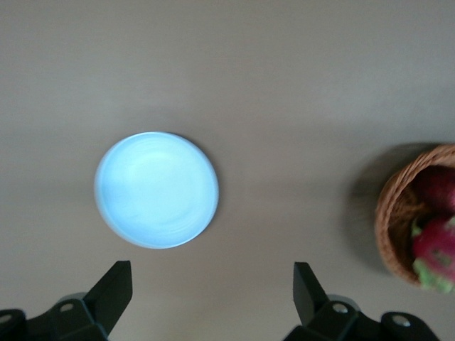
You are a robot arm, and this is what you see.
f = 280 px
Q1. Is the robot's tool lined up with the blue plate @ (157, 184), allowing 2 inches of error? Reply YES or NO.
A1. NO

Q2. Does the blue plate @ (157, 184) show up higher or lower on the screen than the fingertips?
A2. higher

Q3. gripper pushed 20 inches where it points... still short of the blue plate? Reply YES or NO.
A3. NO

